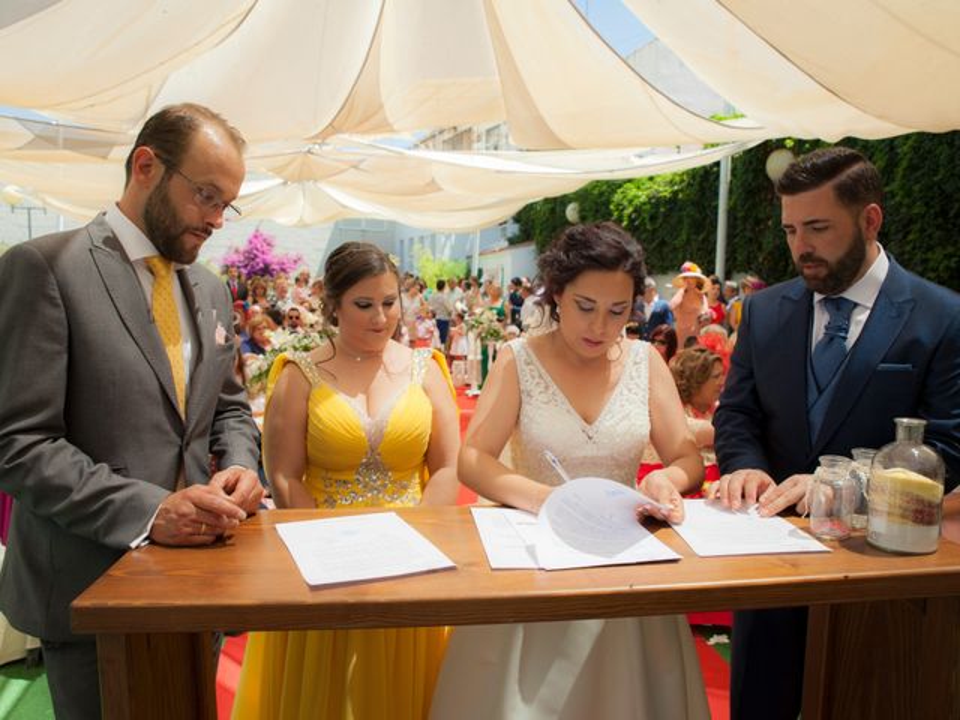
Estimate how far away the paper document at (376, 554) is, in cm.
144.9
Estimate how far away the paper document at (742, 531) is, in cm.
158.0
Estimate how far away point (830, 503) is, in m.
1.57
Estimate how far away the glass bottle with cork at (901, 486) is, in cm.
145.0
